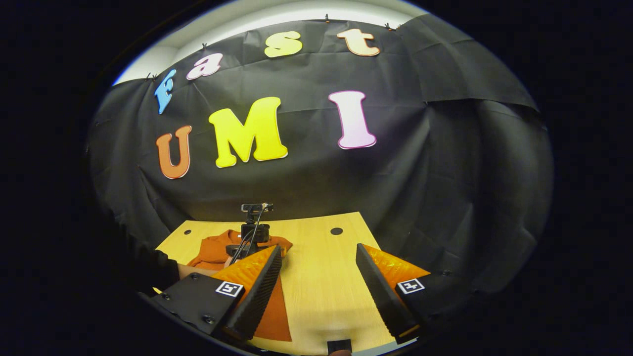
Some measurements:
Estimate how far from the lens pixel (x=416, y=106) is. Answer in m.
~0.637 m
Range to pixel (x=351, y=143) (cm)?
~68.5 cm
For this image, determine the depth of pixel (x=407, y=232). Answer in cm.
~79.5 cm
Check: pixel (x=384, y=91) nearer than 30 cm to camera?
no
